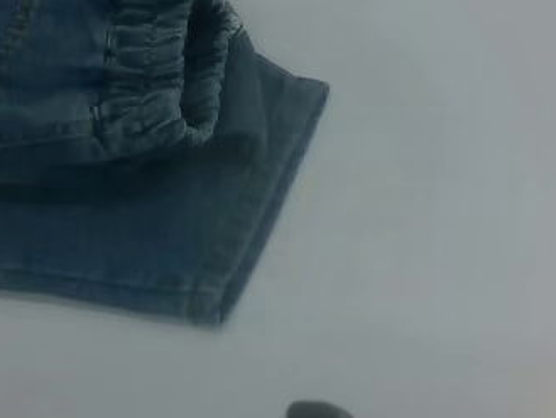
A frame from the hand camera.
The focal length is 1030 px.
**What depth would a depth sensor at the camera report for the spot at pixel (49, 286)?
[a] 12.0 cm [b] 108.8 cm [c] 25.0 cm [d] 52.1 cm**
[d] 52.1 cm

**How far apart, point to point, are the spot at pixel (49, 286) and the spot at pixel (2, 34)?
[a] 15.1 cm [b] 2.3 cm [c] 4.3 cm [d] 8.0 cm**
[a] 15.1 cm

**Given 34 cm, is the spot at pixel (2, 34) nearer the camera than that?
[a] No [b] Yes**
[a] No

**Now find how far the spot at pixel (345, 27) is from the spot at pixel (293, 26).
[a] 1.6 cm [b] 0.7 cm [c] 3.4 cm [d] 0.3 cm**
[c] 3.4 cm

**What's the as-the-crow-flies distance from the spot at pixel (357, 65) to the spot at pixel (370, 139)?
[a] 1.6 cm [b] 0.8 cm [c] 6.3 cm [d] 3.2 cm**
[c] 6.3 cm

